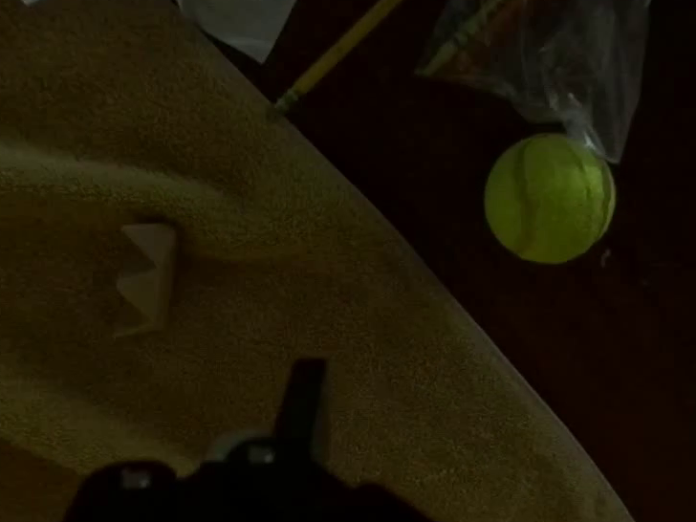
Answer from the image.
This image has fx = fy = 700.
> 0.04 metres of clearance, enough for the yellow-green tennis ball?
No.
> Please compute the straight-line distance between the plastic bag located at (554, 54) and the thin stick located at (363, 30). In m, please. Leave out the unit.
0.091
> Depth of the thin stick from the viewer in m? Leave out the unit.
0.331
